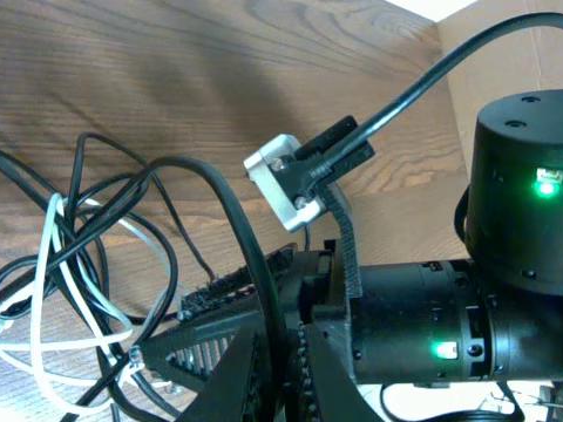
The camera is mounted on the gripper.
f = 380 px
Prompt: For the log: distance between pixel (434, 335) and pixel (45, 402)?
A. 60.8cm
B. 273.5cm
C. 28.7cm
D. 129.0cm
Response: C

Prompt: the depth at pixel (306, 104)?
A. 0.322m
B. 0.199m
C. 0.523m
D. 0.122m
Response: C

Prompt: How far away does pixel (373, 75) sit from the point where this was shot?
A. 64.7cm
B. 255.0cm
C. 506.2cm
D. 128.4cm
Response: A

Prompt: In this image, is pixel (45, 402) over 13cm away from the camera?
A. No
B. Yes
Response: B

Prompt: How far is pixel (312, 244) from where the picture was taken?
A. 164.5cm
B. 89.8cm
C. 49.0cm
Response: C

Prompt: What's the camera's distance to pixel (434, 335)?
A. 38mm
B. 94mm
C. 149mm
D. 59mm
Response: C

